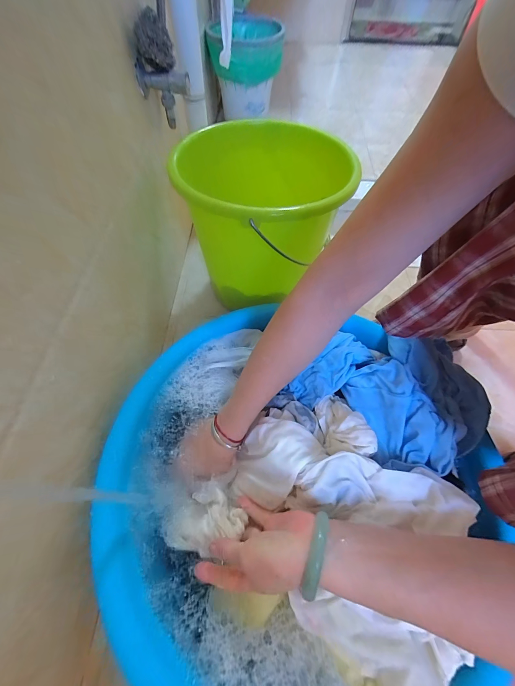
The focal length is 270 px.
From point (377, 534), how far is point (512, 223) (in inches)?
10.98

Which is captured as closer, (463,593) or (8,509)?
(463,593)

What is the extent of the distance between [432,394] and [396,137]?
115.1 cm

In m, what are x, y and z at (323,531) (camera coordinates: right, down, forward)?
(0.059, 0.169, 0.245)

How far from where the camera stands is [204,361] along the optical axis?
0.43 m

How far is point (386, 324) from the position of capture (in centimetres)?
34.9

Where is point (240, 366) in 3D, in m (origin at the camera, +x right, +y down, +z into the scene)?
(-0.026, 0.036, 0.420)

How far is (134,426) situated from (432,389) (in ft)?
1.34

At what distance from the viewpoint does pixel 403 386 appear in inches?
12.79

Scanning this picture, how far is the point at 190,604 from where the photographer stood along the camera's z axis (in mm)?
292

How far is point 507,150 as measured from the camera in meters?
0.18

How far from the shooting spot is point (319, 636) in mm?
278

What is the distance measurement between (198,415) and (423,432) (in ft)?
0.94

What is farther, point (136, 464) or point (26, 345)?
point (136, 464)

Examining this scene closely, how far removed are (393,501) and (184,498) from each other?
248 millimetres

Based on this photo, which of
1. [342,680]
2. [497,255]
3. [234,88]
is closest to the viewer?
[497,255]

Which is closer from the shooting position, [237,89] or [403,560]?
[403,560]

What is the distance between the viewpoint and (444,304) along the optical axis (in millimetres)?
286

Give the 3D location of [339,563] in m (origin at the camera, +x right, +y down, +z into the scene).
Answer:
(0.067, 0.180, 0.222)

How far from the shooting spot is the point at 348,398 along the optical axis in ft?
1.18

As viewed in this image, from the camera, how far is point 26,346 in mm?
252

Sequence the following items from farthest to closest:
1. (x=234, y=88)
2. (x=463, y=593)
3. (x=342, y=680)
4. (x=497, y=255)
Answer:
(x=234, y=88) > (x=342, y=680) > (x=497, y=255) > (x=463, y=593)

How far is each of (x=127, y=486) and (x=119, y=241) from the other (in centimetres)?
33.9
